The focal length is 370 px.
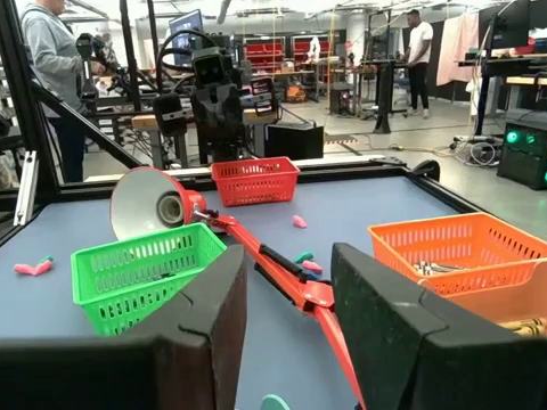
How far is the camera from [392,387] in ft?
0.235

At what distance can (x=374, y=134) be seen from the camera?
4403 millimetres

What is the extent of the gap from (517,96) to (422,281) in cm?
442.2

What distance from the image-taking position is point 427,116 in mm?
5100

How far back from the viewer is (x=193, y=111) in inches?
21.85

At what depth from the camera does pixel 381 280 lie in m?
0.081

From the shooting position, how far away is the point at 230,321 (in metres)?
0.079

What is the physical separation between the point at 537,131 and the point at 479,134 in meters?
0.852

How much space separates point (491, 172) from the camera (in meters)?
3.756

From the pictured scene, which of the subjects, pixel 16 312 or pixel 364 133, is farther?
pixel 364 133

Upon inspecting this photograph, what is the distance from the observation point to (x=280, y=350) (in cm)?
32.7

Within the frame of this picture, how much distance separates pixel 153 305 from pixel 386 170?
0.593 metres

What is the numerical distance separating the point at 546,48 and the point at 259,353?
441.1cm

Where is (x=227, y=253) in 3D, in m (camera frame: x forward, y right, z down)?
(0.097, -0.012, 0.013)

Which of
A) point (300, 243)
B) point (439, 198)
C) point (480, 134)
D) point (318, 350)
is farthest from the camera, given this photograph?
point (480, 134)

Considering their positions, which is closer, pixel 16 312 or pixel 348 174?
pixel 16 312

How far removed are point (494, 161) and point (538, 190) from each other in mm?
600

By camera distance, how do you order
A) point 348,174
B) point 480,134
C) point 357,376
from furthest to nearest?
point 480,134
point 348,174
point 357,376

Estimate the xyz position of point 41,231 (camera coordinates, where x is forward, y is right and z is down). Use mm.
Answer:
(583, -380, 44)

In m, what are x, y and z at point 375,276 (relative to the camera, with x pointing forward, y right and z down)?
(0.083, 0.022, 0.016)

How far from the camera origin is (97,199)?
0.720 m

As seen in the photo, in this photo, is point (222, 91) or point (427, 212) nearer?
point (222, 91)

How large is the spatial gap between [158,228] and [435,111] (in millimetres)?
5428
